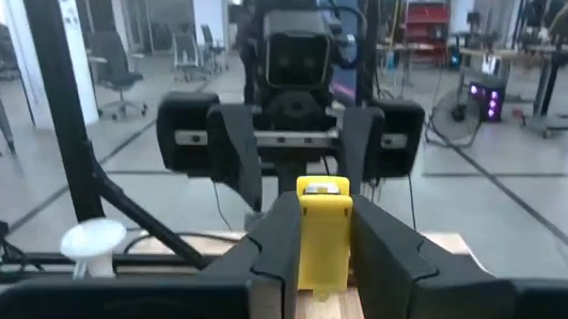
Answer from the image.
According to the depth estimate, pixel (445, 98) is 3.78 m from the camera.
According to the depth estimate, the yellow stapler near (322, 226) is 0.10 m from the camera.
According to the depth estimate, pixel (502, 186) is 2.94 m from the camera.
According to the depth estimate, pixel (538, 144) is 3.87 m from the camera.
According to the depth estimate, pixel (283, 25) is 0.24 m from the camera.
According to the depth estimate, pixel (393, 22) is 5.07 m from the camera.
